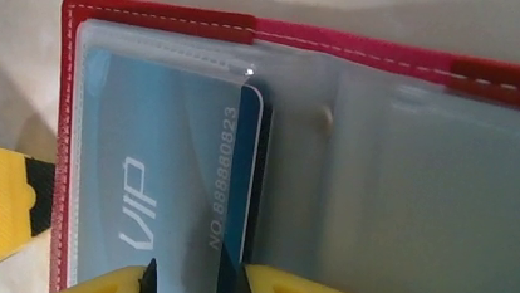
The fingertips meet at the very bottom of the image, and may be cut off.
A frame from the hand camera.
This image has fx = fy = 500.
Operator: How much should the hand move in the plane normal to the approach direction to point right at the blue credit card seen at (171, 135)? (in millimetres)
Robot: 5 mm left and 21 mm up
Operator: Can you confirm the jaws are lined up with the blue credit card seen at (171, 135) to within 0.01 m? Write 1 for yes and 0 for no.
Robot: 0
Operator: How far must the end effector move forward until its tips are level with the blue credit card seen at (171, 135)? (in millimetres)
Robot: 23 mm
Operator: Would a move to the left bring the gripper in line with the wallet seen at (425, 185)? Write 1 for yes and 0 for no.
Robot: 0
